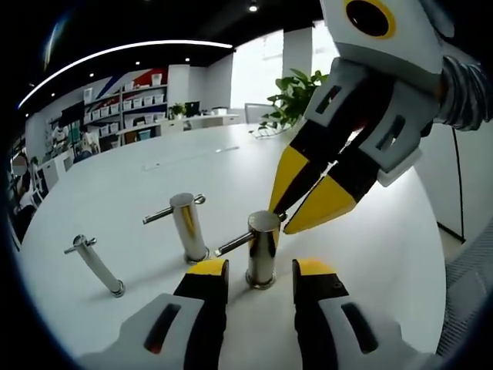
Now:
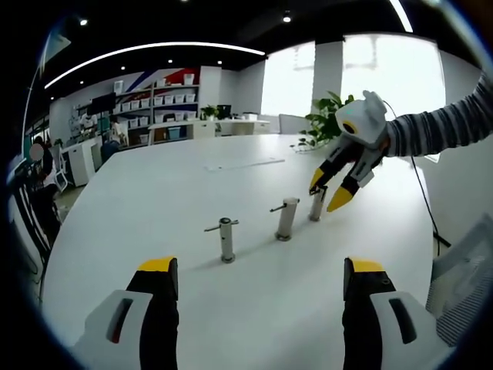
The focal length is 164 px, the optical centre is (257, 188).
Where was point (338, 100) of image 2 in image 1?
[303, 77]
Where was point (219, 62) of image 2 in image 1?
[187, 60]
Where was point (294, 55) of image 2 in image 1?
[262, 45]
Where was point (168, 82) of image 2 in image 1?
[136, 85]
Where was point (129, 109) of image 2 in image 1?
[99, 117]
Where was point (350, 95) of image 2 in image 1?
[317, 71]
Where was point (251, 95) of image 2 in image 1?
[220, 90]
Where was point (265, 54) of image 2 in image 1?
[232, 47]
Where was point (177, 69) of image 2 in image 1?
[145, 71]
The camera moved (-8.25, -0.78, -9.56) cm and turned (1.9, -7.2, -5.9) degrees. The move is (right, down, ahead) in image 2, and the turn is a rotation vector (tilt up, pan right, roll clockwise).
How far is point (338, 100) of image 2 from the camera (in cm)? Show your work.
Match in image 1: (303, 77)
Lens distortion: too large to triangulate
Estimated depth: about 70.9 cm
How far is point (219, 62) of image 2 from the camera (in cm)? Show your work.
Match in image 1: (187, 60)
Lens distortion: too large to triangulate
Estimated depth: about 412.8 cm
